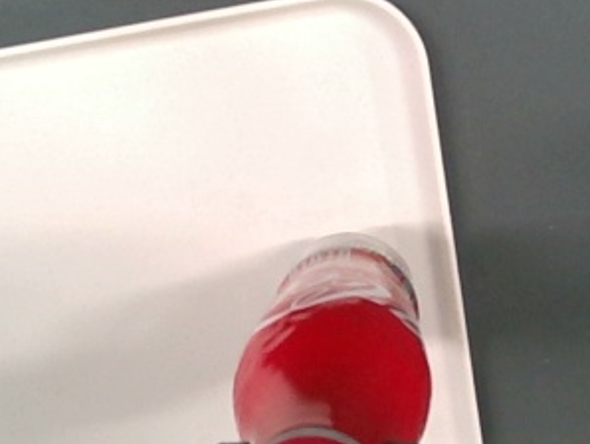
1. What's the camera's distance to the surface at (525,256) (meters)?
Roughly 0.337 m from the viewpoint.
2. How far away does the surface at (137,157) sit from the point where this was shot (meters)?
The depth is 0.335 m.
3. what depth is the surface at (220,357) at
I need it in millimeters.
It's about 356 mm away.
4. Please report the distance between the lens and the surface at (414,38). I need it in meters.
Roughly 0.310 m from the viewpoint.
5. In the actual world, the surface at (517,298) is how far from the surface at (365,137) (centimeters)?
Estimated: 10.2 cm.
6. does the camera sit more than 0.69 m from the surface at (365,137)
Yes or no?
no
